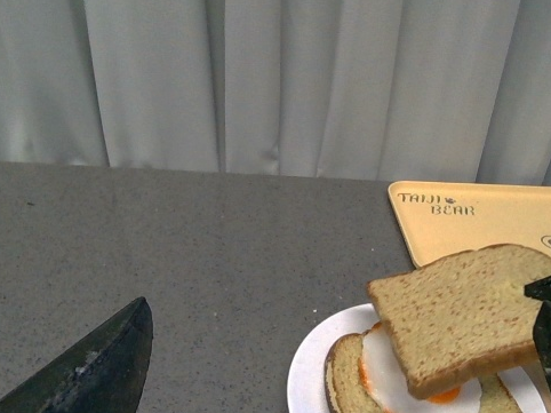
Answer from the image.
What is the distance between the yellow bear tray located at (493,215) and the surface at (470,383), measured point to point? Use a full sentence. The segment joining the yellow bear tray located at (493,215) and the surface at (470,383) has a length of 0.377 m.
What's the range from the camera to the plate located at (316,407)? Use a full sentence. The plate located at (316,407) has a depth from the camera of 0.341 m.
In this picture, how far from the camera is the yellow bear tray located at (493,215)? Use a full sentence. Seen from the camera, the yellow bear tray located at (493,215) lies at a depth of 0.645 m.
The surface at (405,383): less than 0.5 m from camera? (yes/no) Yes
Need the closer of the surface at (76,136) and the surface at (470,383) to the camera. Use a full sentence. For the surface at (76,136) versus the surface at (470,383), closer to the camera is the surface at (470,383).
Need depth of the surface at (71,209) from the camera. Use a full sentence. As far as I can tell, the surface at (71,209) is 0.634 m from the camera.
